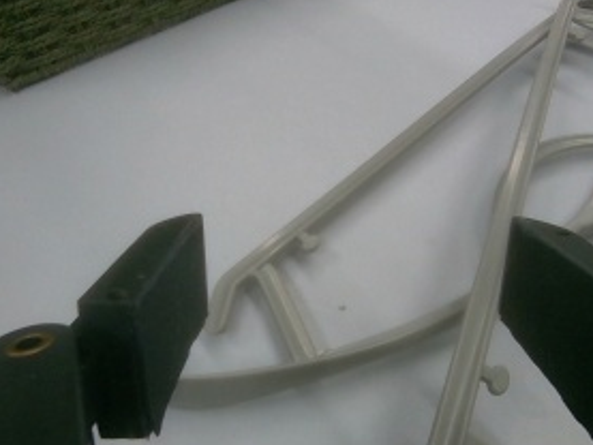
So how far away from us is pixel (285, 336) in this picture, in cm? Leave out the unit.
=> 19.6
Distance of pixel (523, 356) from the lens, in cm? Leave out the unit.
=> 18.7
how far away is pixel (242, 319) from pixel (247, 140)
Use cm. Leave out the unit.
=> 11.5
